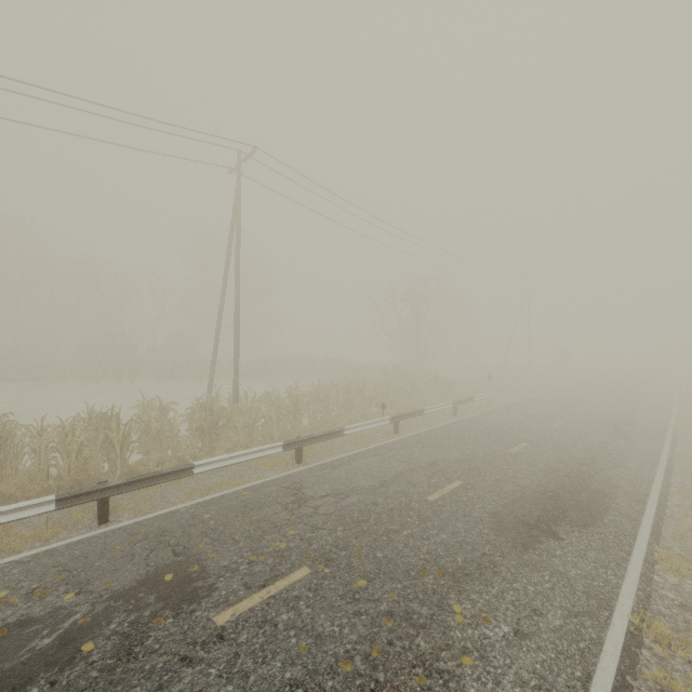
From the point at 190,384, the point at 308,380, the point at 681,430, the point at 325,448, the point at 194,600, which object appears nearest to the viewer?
the point at 194,600

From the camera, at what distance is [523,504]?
26.3ft

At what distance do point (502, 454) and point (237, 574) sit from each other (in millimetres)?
9048

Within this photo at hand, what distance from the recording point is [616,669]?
13.7ft

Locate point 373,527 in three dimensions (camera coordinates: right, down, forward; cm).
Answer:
(54, 358, 684)

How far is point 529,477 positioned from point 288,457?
712 centimetres

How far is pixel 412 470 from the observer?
385 inches

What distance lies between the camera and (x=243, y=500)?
7.93 metres

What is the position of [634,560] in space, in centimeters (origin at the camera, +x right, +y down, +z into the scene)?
(522, 389, 627)

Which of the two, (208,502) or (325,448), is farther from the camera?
(325,448)

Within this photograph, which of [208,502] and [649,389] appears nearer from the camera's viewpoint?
[208,502]

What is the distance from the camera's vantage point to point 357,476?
936 centimetres

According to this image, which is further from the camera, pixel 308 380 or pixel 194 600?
pixel 308 380

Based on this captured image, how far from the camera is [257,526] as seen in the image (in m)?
6.79

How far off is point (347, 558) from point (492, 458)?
6830 millimetres

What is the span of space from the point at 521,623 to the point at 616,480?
284 inches

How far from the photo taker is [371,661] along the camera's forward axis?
13.3 feet

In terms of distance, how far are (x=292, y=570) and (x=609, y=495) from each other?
8.19 metres

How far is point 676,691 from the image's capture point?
402 centimetres

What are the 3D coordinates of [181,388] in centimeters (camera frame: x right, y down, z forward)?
(-1212, 314, 2544)

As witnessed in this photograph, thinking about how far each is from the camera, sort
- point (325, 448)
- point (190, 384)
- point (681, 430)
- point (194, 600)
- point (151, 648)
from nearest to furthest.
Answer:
point (151, 648), point (194, 600), point (325, 448), point (681, 430), point (190, 384)

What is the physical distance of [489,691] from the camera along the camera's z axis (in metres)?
3.81
